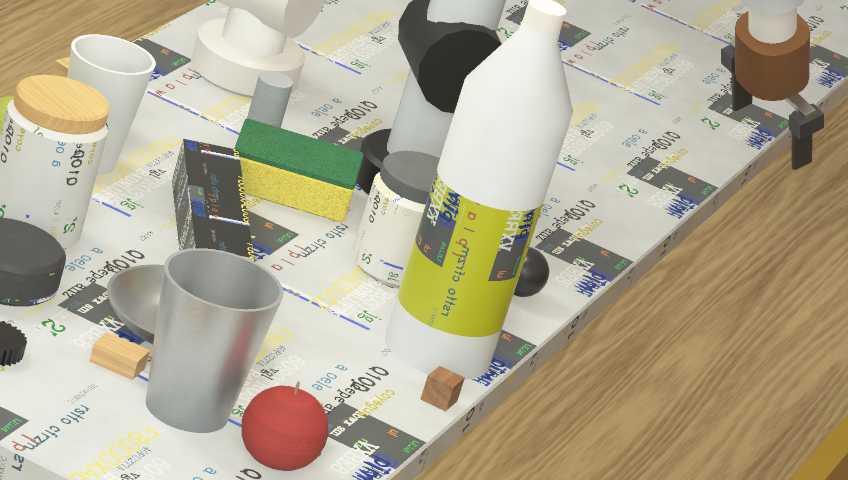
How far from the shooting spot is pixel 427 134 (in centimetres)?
298.8

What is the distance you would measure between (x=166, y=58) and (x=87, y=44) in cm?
25.8

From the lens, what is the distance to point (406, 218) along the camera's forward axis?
2.83 m

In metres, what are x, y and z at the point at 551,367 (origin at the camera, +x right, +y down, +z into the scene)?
(0.167, 0.167, 4.525)

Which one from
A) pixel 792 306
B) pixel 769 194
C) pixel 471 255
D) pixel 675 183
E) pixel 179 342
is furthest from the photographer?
pixel 769 194

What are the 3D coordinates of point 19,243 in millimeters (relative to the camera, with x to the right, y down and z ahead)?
(-313, 3, 2679)

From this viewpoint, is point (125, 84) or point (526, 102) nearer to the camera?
point (526, 102)

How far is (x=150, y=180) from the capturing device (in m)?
2.92

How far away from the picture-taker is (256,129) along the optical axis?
2.98 meters

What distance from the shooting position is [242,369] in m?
2.55

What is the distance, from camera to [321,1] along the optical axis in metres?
3.14

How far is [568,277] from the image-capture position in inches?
117.24

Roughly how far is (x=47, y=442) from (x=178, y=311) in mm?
134

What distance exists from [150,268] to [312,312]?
0.477 feet

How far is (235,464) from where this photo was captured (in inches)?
100.13

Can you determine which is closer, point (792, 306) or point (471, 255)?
point (471, 255)

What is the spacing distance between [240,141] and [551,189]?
13.02 inches
